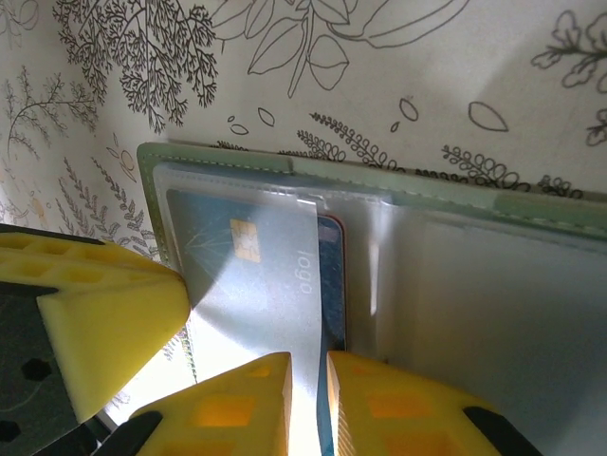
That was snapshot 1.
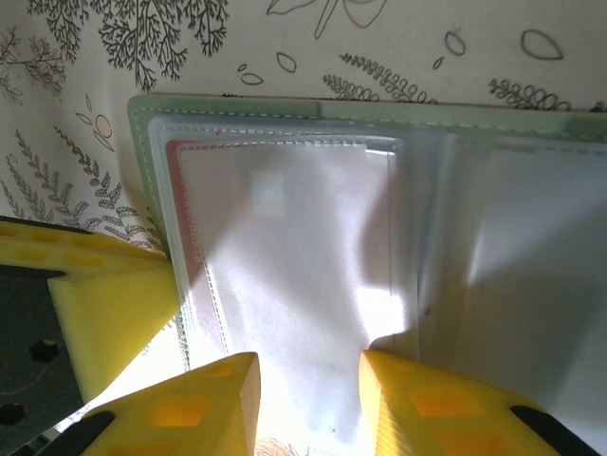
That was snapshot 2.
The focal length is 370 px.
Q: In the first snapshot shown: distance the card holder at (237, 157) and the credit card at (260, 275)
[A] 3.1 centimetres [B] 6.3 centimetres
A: [A]
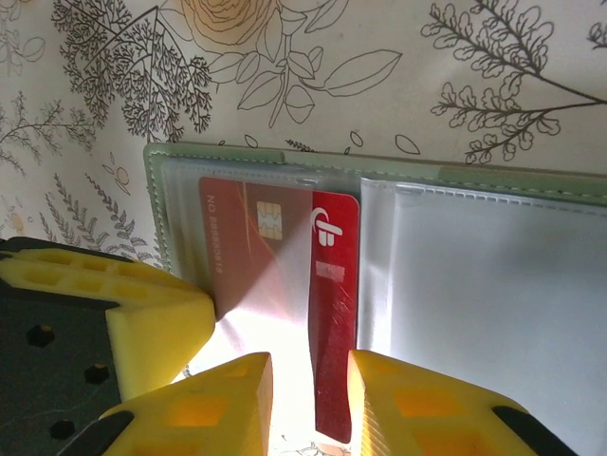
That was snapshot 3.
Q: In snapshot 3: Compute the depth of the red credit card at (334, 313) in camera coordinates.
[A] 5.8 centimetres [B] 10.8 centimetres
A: [B]
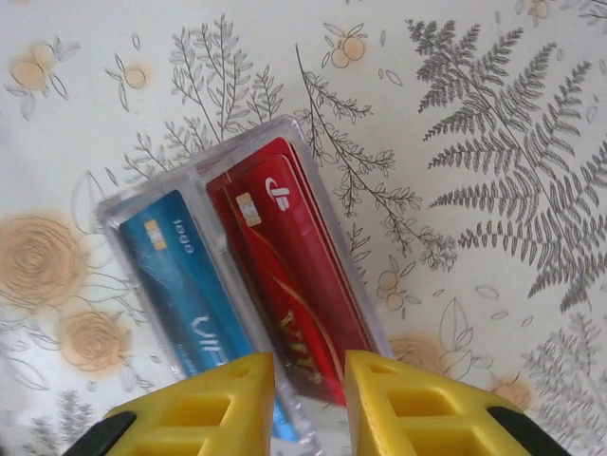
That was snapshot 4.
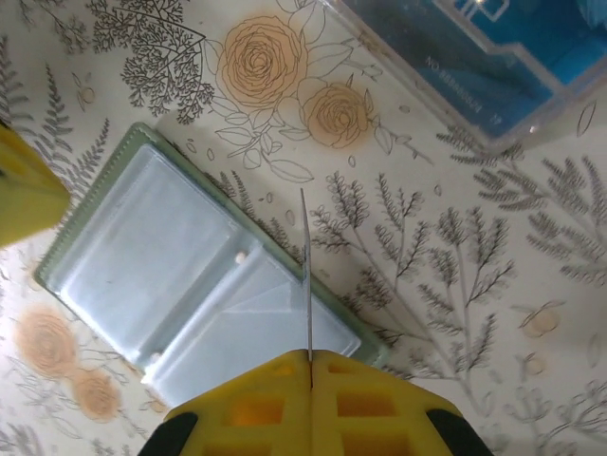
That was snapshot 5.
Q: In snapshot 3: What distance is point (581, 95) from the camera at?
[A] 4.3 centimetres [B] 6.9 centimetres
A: [B]
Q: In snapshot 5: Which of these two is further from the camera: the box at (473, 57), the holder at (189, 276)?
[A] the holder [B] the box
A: [A]
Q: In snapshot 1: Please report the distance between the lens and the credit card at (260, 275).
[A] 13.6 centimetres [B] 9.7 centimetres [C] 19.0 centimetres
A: [B]
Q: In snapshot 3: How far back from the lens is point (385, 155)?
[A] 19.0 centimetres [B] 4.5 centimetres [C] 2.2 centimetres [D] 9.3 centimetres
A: [D]
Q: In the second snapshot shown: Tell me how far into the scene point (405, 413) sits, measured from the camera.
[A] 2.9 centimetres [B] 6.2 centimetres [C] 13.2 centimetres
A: [B]
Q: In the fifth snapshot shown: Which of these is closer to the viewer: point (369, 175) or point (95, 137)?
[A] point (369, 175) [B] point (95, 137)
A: [A]
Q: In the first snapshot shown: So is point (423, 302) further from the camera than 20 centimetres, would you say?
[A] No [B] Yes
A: [A]
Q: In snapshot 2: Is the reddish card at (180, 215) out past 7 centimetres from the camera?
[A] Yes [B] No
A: [A]
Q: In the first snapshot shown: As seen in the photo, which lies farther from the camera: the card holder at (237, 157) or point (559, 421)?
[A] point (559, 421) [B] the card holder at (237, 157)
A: [B]
